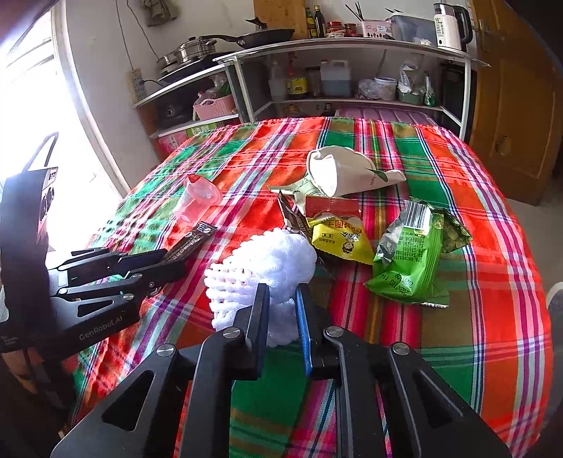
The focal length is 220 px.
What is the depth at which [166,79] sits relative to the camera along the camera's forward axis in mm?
793

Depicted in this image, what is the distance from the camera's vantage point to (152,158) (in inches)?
45.46

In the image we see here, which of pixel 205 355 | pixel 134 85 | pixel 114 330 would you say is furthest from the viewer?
pixel 134 85

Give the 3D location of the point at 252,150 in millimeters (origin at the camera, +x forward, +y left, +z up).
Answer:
(309, 41, 132)

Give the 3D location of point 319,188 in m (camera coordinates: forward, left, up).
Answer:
(0.208, -0.039, 0.048)

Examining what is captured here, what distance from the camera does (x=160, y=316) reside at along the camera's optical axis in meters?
0.144

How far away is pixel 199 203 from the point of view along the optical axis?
206 mm

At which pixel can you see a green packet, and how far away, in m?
[410,261], 0.110 m

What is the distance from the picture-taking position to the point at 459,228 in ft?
0.337

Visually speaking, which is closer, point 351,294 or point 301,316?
point 301,316

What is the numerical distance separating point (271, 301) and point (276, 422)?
73mm

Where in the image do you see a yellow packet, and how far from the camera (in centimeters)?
(340, 239), 14.1 centimeters

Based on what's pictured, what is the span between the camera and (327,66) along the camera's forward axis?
32.68 inches

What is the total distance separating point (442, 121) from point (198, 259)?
1328 mm

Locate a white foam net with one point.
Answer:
(262, 270)

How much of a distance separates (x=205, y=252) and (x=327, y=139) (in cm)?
23.0

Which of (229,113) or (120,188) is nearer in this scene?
(229,113)

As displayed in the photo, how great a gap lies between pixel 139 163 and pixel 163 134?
9.33 inches

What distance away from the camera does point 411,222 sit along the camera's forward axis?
11.3 centimetres

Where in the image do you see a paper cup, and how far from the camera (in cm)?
(338, 172), 17.1 cm

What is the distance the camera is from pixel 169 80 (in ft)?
2.607
